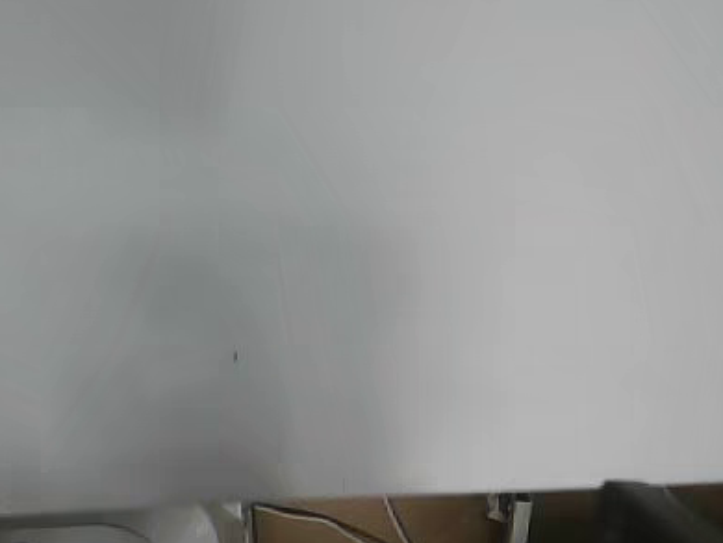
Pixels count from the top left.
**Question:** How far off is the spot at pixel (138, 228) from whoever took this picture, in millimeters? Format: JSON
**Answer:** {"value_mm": 259}

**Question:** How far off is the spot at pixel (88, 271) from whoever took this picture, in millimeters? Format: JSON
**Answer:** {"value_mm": 260}

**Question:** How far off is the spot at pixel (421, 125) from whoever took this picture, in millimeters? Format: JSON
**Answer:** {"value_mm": 259}

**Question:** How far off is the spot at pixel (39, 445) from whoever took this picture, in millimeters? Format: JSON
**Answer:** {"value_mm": 274}

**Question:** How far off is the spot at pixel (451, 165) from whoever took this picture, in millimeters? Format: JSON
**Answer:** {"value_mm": 263}

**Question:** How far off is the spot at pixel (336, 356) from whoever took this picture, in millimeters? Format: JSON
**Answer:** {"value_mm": 276}

